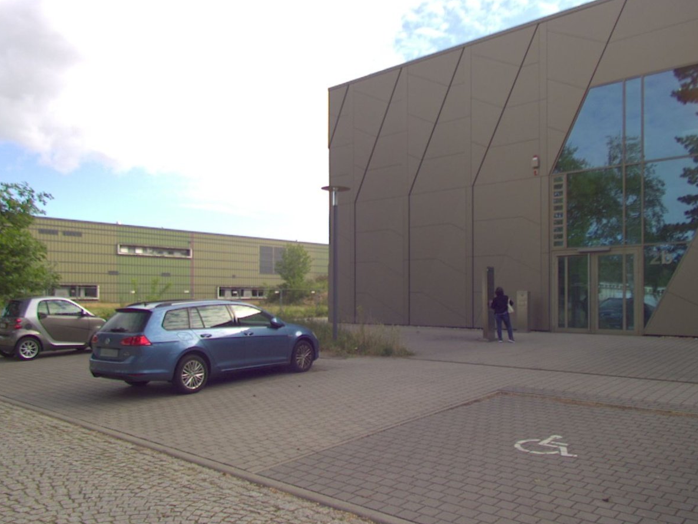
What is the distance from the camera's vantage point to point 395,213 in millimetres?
22941

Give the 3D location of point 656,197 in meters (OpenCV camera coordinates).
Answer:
(21.29, -4.30, 40.96)

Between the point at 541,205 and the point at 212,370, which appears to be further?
the point at 541,205

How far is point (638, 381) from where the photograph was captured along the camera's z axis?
382 inches

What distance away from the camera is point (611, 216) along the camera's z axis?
132 ft

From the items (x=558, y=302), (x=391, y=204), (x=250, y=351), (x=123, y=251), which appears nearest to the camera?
(x=250, y=351)

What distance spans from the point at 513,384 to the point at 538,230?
1048 cm

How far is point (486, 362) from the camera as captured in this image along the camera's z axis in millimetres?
12461

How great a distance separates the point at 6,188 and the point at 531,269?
16590 mm

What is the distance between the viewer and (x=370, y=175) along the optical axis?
2387 cm

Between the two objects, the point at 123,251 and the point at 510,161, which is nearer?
the point at 510,161

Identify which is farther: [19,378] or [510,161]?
[510,161]

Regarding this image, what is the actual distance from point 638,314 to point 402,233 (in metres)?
8.85

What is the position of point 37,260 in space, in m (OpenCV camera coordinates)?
(-9.55, -0.05, 18.01)

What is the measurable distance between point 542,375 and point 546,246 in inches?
361

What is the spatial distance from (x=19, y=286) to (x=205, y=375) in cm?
1100

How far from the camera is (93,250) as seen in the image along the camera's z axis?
236 feet

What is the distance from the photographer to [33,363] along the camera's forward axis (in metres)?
14.5

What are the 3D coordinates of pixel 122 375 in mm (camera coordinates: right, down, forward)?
(-3477, 1698, 8932)

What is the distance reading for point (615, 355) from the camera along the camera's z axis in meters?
13.0

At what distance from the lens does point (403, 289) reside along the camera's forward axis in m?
22.5

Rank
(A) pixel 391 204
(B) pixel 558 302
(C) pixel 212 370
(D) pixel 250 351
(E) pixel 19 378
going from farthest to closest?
(A) pixel 391 204
(B) pixel 558 302
(E) pixel 19 378
(D) pixel 250 351
(C) pixel 212 370

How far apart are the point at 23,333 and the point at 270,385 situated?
8.06m
